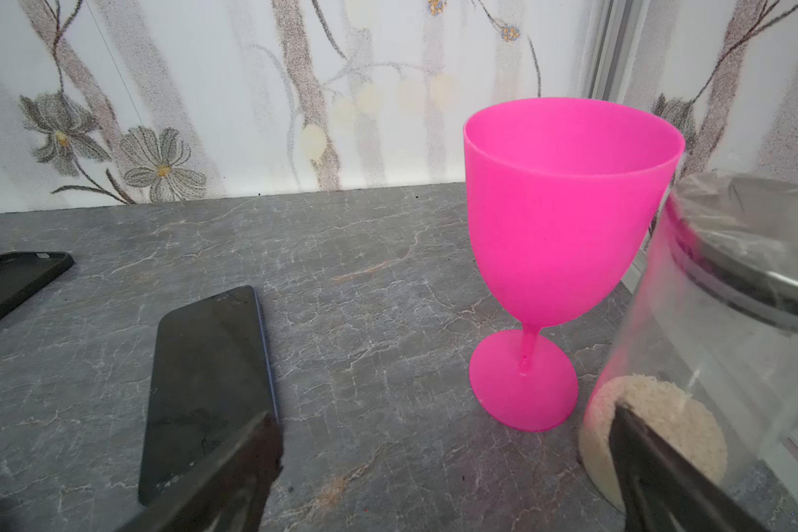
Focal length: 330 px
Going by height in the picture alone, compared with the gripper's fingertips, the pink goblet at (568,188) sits higher.
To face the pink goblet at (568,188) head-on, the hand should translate 4.2 cm to the right and 5.4 cm up.
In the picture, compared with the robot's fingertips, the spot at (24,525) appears lower.
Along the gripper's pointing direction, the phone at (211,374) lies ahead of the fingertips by 10.4 cm.
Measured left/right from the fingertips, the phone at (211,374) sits 15.7 cm to the left.
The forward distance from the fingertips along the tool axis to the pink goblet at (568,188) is 4.0 cm.
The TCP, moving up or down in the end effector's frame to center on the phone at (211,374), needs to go 9.0 cm down.
